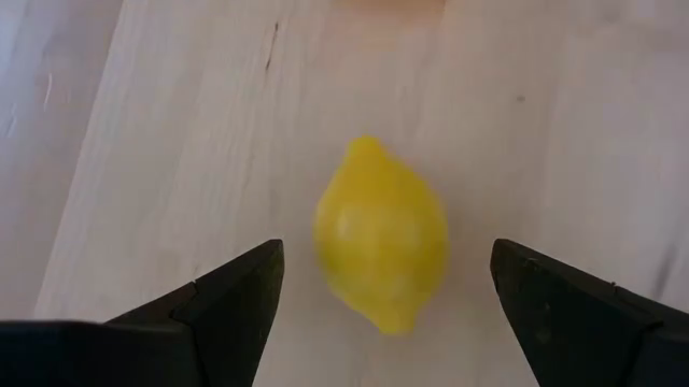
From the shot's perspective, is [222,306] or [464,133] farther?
[464,133]

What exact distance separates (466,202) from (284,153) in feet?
0.245

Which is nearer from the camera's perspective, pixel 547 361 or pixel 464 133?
pixel 547 361

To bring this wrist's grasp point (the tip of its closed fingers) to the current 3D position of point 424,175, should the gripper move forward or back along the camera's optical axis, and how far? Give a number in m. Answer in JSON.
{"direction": "forward", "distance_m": 0.027}

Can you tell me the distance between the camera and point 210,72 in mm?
148

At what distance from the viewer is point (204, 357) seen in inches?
2.41

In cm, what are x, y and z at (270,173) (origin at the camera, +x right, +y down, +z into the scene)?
(-3.1, -1.0, 14.2)

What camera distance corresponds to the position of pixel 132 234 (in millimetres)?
145

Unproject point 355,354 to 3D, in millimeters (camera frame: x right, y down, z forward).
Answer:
(3, 60, 133)

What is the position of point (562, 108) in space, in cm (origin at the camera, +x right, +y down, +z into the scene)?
(8.3, -3.4, 13.3)

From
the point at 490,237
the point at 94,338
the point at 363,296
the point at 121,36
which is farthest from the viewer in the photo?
the point at 121,36

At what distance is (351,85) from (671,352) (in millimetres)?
123

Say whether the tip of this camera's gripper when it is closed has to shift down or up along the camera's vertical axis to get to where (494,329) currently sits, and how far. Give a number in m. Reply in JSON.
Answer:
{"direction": "down", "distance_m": 0.030}

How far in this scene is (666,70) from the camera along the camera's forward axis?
0.131 meters

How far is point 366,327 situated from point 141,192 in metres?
0.109

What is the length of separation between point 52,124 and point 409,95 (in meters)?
0.157

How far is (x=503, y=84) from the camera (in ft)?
0.447

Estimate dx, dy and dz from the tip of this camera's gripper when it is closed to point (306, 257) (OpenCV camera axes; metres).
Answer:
(-0.026, 0.005, 0.029)

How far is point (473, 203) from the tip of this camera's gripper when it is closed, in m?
0.048

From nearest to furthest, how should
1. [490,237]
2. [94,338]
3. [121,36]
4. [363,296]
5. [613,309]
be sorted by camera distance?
[94,338] < [613,309] < [363,296] < [490,237] < [121,36]

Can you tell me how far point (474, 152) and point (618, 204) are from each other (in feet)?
0.184

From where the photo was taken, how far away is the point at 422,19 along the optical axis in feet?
0.463

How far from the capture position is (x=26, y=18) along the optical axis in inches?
6.23

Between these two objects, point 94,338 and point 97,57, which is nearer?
point 94,338

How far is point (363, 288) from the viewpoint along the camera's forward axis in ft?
0.330

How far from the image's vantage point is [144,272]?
14.4cm

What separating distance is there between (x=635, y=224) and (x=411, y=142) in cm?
8.8
